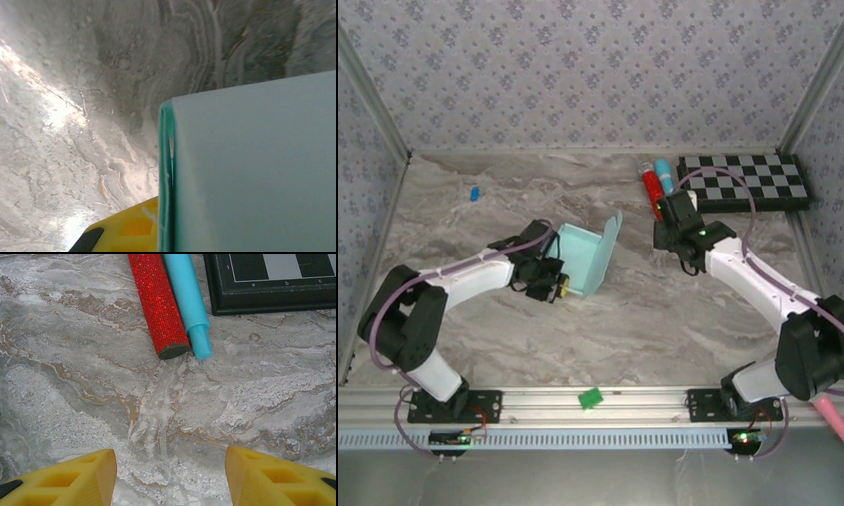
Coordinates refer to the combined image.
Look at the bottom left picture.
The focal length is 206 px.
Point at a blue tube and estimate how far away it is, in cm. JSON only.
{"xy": [186, 298], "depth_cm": 23.7}
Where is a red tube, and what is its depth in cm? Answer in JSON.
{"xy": [158, 304], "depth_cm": 23.2}
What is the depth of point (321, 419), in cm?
23.8
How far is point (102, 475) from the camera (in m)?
0.077
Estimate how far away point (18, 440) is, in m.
0.225
